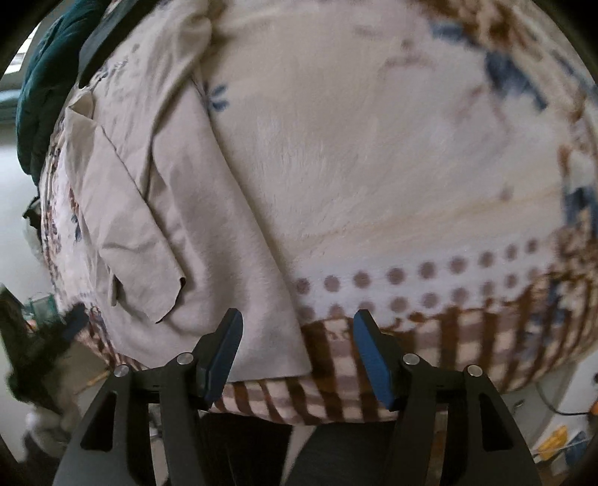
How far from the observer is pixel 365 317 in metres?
0.104

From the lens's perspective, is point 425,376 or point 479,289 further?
point 479,289

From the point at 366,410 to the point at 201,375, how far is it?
0.165 metres

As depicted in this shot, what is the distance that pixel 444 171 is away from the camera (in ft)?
0.380

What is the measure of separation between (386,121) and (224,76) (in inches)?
5.57

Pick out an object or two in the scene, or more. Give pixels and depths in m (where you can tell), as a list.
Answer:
- dark teal cloth (45, 89)
- blanket (392, 149): 0.124 m

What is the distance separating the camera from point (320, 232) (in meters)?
0.149

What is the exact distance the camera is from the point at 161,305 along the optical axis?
0.193 meters

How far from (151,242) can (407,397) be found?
0.221 metres

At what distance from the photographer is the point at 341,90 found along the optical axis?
122mm

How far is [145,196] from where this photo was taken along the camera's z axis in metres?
0.185

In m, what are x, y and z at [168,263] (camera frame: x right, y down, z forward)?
(-0.115, 0.007, 0.181)

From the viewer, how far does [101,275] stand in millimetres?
225

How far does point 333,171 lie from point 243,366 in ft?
0.557

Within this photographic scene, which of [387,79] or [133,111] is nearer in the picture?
[387,79]

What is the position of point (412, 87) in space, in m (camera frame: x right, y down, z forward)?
(0.074, -0.109, 0.106)

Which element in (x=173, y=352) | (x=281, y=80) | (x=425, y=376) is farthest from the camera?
(x=173, y=352)

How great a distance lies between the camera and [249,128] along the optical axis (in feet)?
0.491
